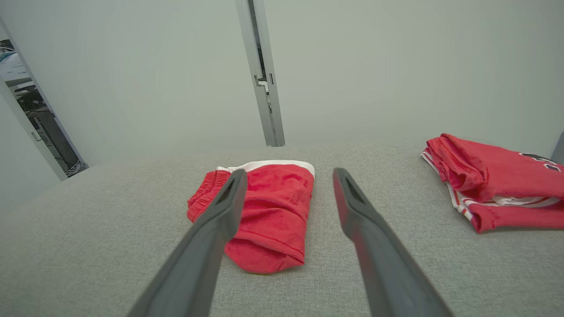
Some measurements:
Operator: From the camera, how far is the point at column 86, row 37? Reply in plain English.
Robot: Depth: 0.769m.
Operator: Tell me: the point at column 97, row 250 or the point at column 193, row 240, which is nearer the camera? Reply in plain English.
Robot: I'd say the point at column 193, row 240.
Operator: What's the distance to the point at column 392, row 263 from the camera position? Reply in plain English.
Robot: Maybe 0.062m.
Operator: Measure how much further back the point at column 167, row 123 is relative to the point at column 155, row 233. Reply in plain English.
Robot: Close to 0.586m.
Operator: Where along the depth axis is the point at column 263, row 141, counting from the camera? Reply in plain English.
Robot: Depth: 0.857m.
